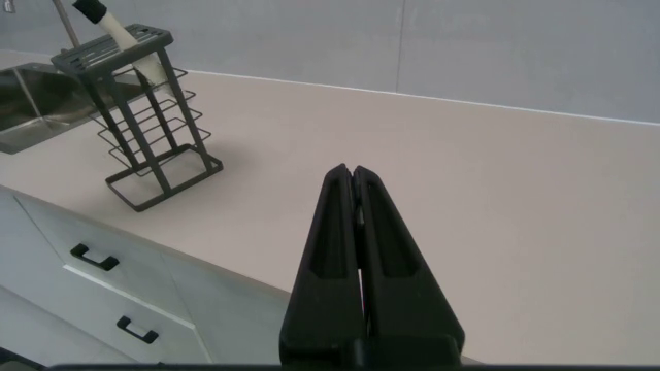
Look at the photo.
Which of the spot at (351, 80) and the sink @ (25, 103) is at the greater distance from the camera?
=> The sink @ (25, 103)
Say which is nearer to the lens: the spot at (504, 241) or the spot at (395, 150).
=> The spot at (504, 241)
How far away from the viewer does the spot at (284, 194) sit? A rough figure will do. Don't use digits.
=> Forty-six centimetres
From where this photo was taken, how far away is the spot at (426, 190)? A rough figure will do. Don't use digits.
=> Forty-four centimetres
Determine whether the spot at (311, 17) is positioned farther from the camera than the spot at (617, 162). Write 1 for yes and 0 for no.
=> 1
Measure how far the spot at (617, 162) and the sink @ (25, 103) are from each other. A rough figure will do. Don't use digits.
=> One hundred forty-seven centimetres
